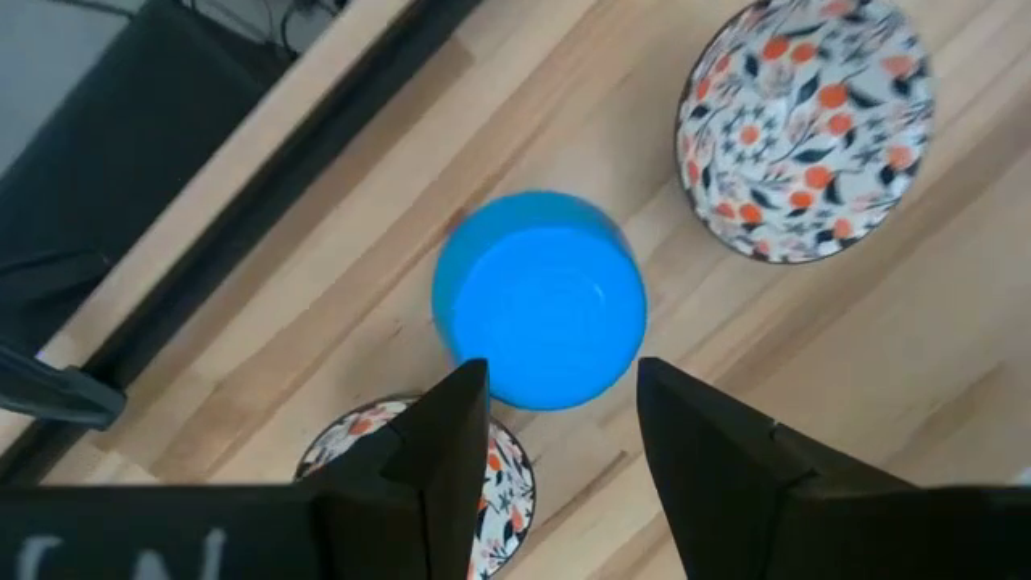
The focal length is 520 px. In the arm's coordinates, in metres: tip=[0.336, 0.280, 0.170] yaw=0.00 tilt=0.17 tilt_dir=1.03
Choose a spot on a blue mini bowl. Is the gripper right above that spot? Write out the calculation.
Blue mini bowl: pixel (538, 287)
Spot straight below the gripper: (517, 279)
Gap right in the picture ~ 0.010 m
Gap up in the picture ~ -0.004 m
Picture right, in the arm's axes = (cos(yaw), sin(yaw)) = (cos(0.00), sin(0.00)) = (1.000, 0.000)
Picture up, in the arm's axes = (-sin(yaw), cos(yaw)) = (0.000, 1.000)
Move = gap right * picture right + gap up * picture up = 0.010 * (1.000, 0.000) + (-0.004) * (0.000, 1.000) = (0.010, -0.004) m
New position = tip + move = (0.336, 0.280) + (0.010, -0.004) = (0.346, 0.276) m
Length of the move = sqrt(0.010**2 + (-0.004)**2) = 0.011 m
Lined up (within 0.02 m)? 0.011 < 0.02, so yes
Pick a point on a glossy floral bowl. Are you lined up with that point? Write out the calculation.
Glossy floral bowl: pixel (807, 103)
Spot straight below the gripper: (517, 279)
Gap right in the picture ~ 0.146 m
Gap up in the picture ~ 0.081 m
Picture right, in the arm's axes = (cos(yaw), sin(yaw)) = (cos(0.00), sin(0.00)) = (1.000, 0.000)
Picture up, in the arm's axes = (-sin(yaw), cos(yaw)) = (0.000, 1.000)
Move = gap right * picture right + gap up * picture up = 0.146 * (1.000, 0.000) + 0.081 * (0.000, 1.000) = (0.146, 0.081) m
New position = tip + move = (0.336, 0.280) + (0.146, 0.081) = (0.482, 0.361) m
Length of the move = sqrt(0.146**2 + 0.081**2) = 0.167 m
Lined up (within 0.02 m)? 0.167 >= 0.02, so no
